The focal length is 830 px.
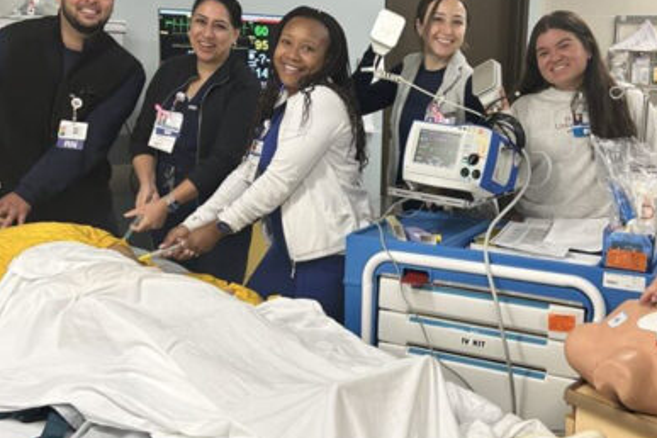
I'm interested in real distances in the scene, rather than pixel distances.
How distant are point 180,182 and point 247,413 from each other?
1434mm

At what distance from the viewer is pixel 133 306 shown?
6.21ft

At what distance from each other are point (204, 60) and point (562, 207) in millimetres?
1329

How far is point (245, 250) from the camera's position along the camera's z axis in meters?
2.83

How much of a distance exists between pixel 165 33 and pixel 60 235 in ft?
4.07

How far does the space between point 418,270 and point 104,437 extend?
791mm

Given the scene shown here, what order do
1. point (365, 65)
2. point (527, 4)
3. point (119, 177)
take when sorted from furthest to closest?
point (527, 4)
point (119, 177)
point (365, 65)

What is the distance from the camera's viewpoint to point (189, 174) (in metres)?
2.73

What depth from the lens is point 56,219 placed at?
112 inches

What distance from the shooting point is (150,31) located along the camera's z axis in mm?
3299

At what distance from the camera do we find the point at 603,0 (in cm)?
458

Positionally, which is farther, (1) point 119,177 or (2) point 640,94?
(1) point 119,177

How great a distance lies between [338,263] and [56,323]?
734mm

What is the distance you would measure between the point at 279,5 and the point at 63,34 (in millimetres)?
1180

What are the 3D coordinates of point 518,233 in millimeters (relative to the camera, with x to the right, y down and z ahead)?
(465, 36, 1999)

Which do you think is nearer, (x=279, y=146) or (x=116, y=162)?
(x=279, y=146)

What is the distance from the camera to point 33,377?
5.82 ft

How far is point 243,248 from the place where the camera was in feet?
9.28

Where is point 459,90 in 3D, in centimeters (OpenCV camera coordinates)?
(43, -42, 269)

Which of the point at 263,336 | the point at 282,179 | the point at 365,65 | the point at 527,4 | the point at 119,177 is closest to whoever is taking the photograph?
the point at 263,336

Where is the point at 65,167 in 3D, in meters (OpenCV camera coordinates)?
(-0.83, -0.17, 2.69)

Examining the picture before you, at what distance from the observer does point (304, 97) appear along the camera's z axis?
221cm
